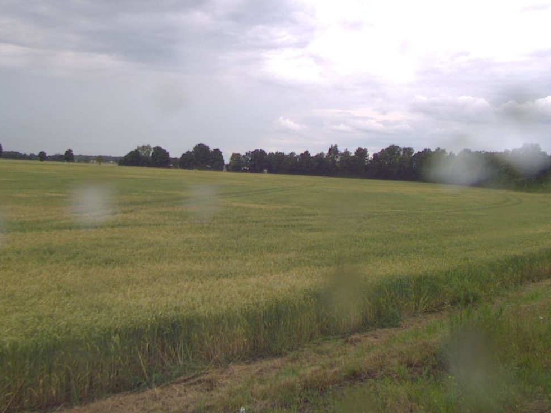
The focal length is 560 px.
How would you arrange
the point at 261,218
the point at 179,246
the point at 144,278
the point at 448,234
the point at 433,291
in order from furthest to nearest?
the point at 261,218 → the point at 448,234 → the point at 179,246 → the point at 433,291 → the point at 144,278

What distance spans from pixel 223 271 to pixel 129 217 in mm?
12996

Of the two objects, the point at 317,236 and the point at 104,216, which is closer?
the point at 317,236

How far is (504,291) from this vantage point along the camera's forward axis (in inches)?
484

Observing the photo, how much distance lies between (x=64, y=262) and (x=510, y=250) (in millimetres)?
11752

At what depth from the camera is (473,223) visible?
95.7ft

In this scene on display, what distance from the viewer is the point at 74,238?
52.8ft

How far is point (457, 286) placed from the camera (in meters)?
11.4

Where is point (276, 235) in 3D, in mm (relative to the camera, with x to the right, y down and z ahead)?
(37, 928, 18683)

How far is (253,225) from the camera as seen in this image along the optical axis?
22564 millimetres

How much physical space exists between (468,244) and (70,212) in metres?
16.5

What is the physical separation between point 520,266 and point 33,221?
635 inches

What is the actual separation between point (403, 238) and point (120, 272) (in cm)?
1190

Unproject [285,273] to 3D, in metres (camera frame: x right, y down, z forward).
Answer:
(0.19, 1.29, 11.29)

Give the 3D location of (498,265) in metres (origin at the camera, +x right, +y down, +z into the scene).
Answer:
(5.06, 1.28, 13.23)

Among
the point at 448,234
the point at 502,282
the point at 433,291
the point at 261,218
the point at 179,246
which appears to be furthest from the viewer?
the point at 261,218

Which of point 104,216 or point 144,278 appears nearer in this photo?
point 144,278

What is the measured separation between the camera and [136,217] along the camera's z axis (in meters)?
23.1

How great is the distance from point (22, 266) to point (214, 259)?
422 centimetres

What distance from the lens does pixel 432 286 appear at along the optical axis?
11.1 m

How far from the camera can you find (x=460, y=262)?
12964mm

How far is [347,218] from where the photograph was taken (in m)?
29.1
